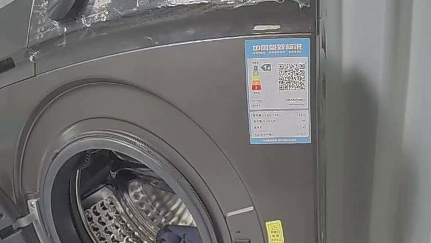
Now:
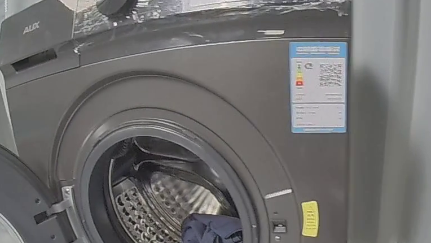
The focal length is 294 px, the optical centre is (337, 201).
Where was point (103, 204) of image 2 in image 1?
[70, 217]
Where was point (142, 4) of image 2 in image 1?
[91, 6]
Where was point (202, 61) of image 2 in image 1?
[152, 65]
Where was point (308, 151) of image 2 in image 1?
[268, 164]
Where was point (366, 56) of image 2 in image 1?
[355, 55]
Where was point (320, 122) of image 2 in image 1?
[280, 132]
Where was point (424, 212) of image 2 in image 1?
[418, 220]
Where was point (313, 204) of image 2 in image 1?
[277, 223]
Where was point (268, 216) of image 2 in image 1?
[230, 235]
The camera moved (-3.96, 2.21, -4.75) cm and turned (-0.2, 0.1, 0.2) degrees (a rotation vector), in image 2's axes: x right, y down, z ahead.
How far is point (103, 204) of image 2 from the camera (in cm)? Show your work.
In image 1: (70, 217)
Lens distortion: too large to triangulate
Depth by eye ≈ 44.8 cm
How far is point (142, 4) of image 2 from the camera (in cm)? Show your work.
In image 1: (91, 6)
Lens distortion: too large to triangulate
Depth by eye ≈ 28.0 cm
